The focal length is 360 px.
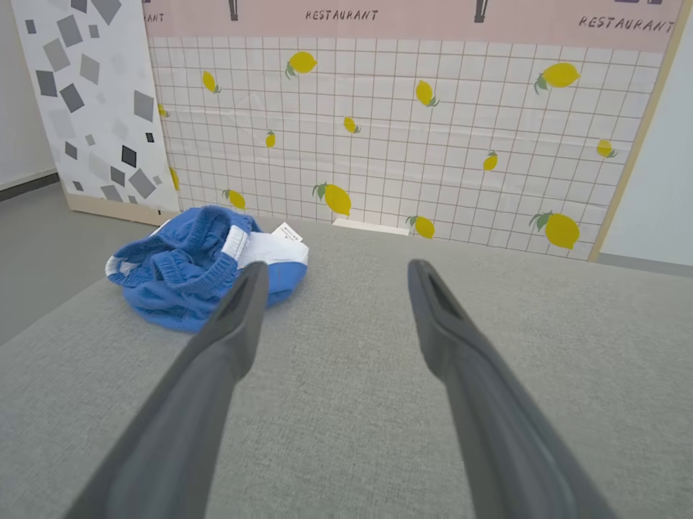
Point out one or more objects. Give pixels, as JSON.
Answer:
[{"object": "garment", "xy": [203, 267]}]

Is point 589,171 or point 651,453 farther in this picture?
point 589,171

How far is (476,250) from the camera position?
454mm

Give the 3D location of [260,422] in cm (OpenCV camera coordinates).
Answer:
(-5.8, 10.9, 23.6)

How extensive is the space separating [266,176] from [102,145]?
0.633 m

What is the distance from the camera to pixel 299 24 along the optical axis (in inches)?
32.67

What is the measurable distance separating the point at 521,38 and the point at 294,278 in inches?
30.28

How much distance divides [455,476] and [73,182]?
161.6 cm

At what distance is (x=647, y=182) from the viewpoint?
0.974m

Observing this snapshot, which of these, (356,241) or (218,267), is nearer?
(218,267)

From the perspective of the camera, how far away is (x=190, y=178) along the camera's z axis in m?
1.132

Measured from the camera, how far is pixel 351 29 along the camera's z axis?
81.3cm

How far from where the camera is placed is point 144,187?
1.203 m

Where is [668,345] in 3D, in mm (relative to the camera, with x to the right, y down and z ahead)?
(277, 75, 315)

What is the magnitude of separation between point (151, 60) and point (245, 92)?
0.311 meters

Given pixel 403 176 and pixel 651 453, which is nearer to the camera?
pixel 651 453

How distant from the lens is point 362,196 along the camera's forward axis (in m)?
1.013

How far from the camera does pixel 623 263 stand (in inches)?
42.92
